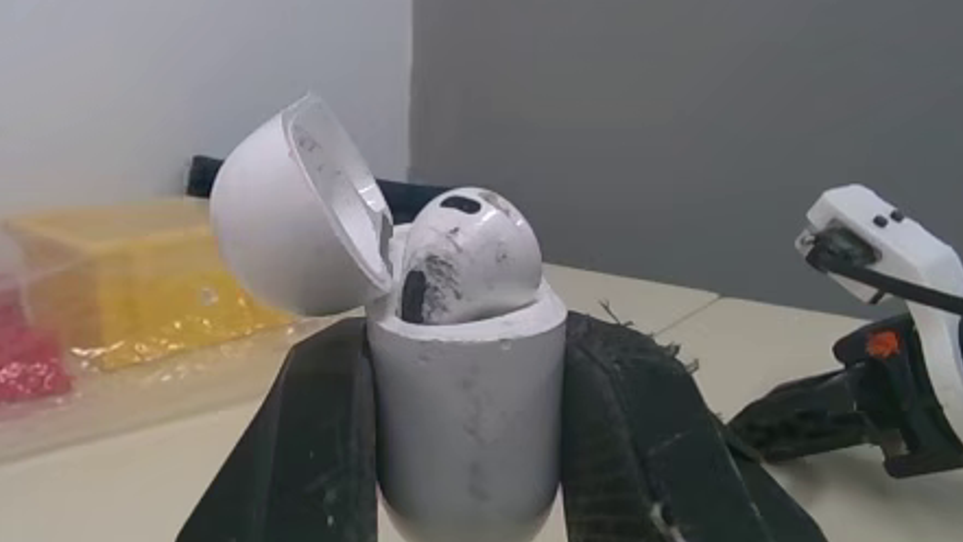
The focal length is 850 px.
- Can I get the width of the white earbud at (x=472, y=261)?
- 1.3 centimeters.
